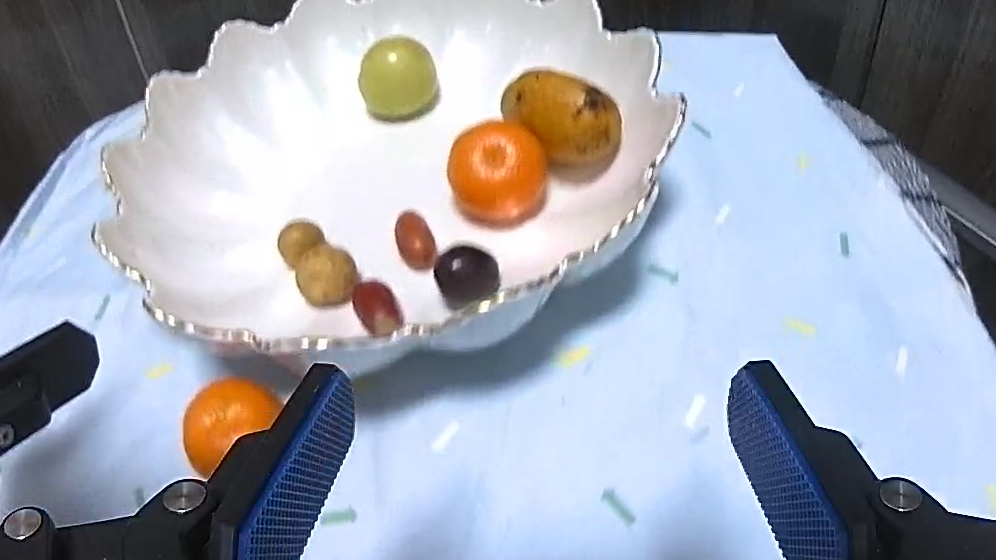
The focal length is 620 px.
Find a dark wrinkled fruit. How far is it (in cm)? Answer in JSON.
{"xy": [467, 272], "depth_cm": 24.3}
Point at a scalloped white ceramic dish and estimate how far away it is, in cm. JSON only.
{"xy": [244, 145], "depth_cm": 33.2}
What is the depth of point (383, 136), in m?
0.35
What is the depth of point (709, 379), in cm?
23.1
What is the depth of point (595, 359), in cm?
24.3
